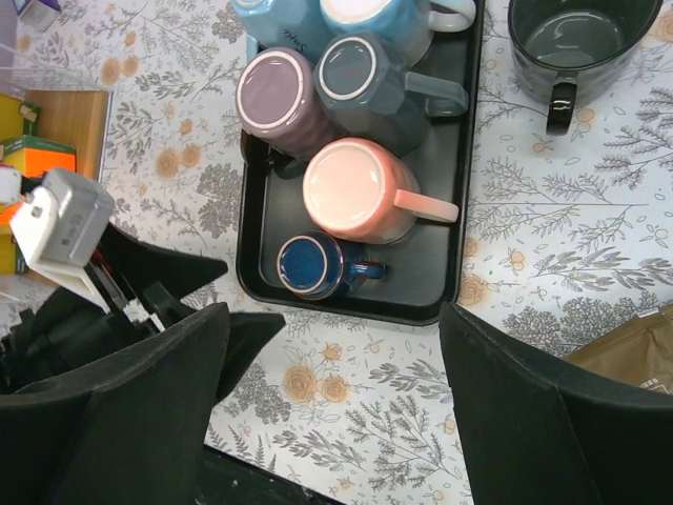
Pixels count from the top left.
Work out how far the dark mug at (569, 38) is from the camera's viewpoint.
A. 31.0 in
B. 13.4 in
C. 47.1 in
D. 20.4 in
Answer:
B. 13.4 in
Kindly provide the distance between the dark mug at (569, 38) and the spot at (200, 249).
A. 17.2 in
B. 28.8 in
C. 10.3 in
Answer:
A. 17.2 in
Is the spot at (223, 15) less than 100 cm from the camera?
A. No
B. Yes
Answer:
B. Yes
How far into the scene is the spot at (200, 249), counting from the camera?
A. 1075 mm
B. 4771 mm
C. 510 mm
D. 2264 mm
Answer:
C. 510 mm
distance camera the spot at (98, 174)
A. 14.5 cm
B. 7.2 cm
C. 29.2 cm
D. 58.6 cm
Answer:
D. 58.6 cm
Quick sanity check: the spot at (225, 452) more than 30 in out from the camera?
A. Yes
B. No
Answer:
B. No
